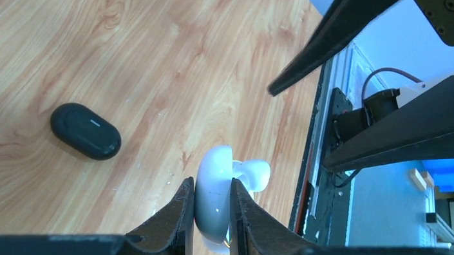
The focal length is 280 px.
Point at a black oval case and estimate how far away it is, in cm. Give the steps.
Location: (81, 129)
Edge pixels: (74, 148), (97, 114)
Span in pixels = √((97 - 74)² + (148 - 114)²) = 41 px
True span ≈ 3.8 cm
Distance = focal length · true span / span in pixels = 280 · 3.8 / 41 = 26.0 cm
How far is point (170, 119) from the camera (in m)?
0.343
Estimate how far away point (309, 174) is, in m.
0.498
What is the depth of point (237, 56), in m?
0.442
